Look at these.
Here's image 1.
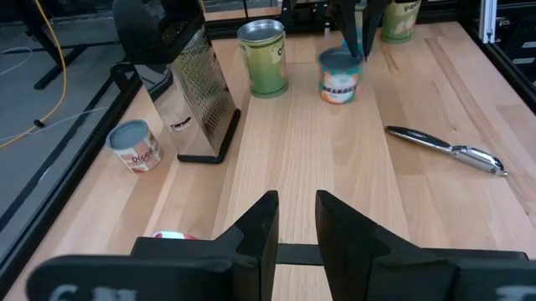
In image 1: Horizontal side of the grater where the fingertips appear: right
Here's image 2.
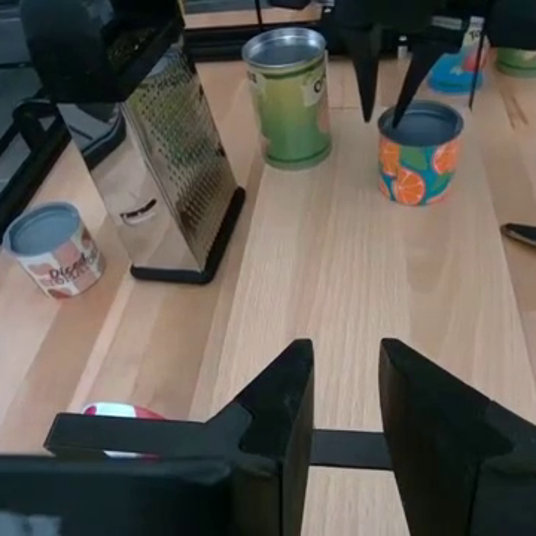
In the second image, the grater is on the left.
